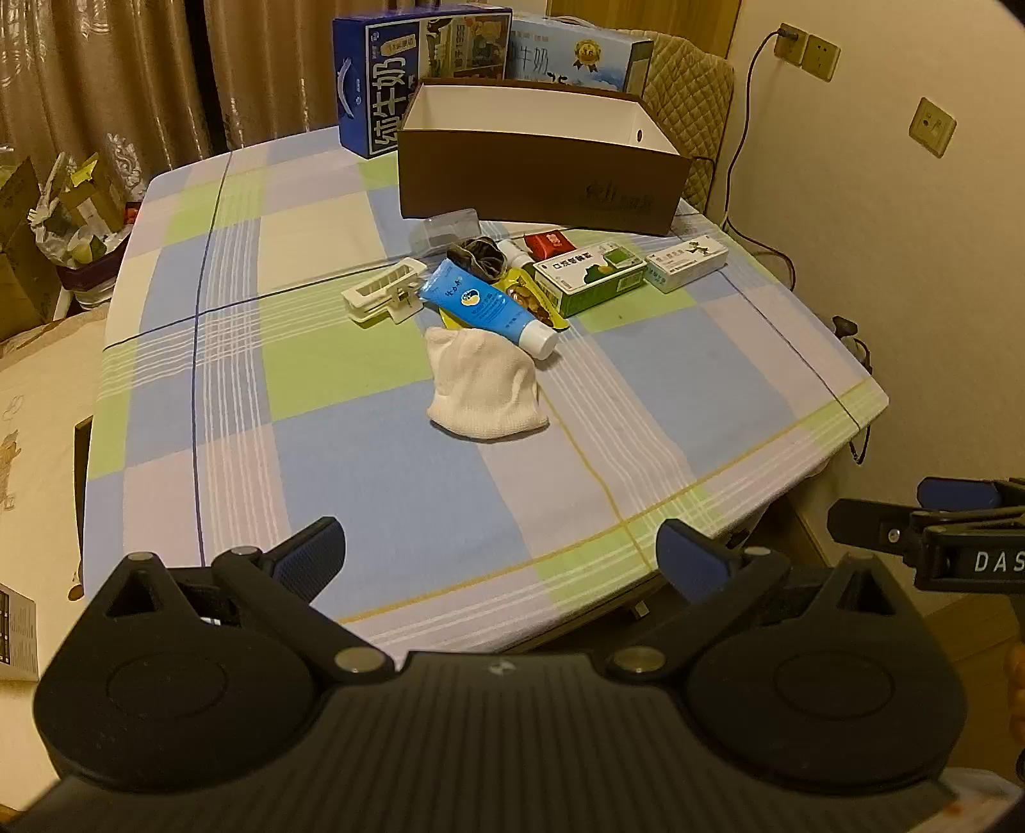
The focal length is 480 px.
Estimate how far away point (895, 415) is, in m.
0.754
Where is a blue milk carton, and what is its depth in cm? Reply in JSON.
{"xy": [382, 53], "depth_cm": 52.1}
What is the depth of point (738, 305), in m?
0.497
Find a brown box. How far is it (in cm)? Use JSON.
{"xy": [524, 151], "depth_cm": 47.7}
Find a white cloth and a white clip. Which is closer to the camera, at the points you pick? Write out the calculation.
White cloth: pixel (485, 383), depth ≈ 35.1 cm
White clip: pixel (393, 288), depth ≈ 42.1 cm
Depths: 35.1 < 42.1
Closer to the camera: white cloth
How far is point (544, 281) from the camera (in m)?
0.455
